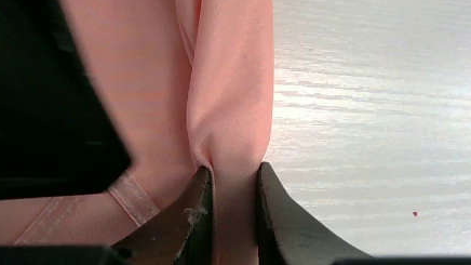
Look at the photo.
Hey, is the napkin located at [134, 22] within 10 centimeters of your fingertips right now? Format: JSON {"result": true}
